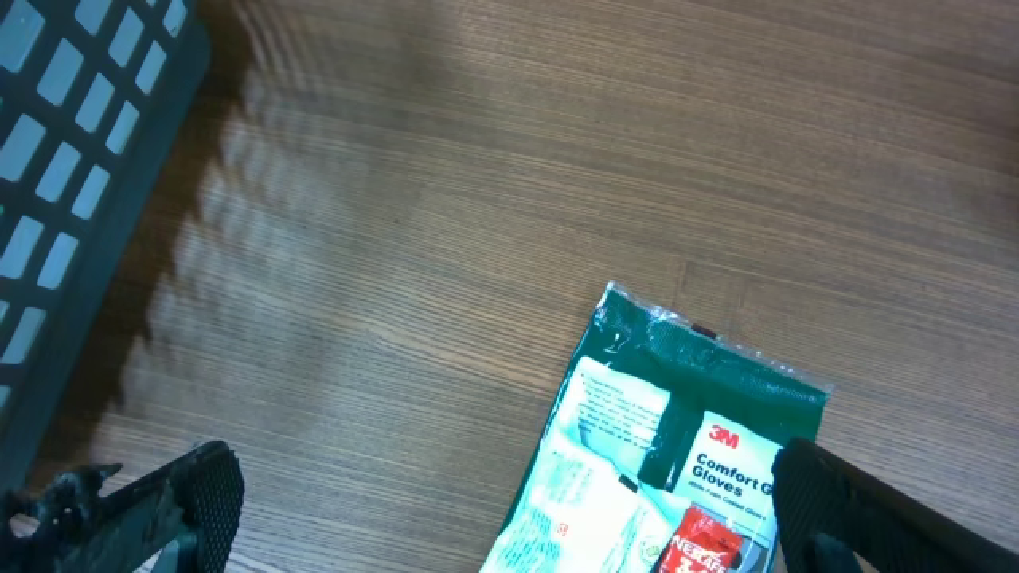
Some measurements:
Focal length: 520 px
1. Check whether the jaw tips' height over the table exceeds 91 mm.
yes
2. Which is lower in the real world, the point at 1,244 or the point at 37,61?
the point at 1,244
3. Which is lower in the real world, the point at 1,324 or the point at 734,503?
the point at 734,503
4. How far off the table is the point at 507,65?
about 0 mm
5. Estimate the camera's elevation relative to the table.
about 291 mm
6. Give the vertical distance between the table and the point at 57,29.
about 108 mm
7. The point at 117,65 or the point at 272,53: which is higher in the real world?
the point at 117,65
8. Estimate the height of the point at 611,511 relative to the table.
about 16 mm
